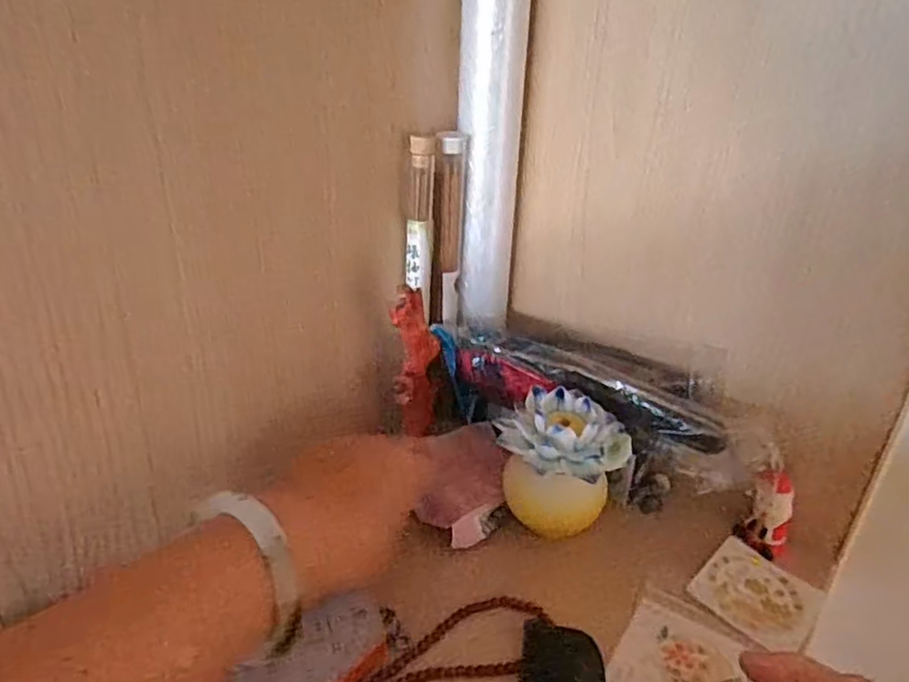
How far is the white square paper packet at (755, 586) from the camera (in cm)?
40.1
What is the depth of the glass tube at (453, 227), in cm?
45.4
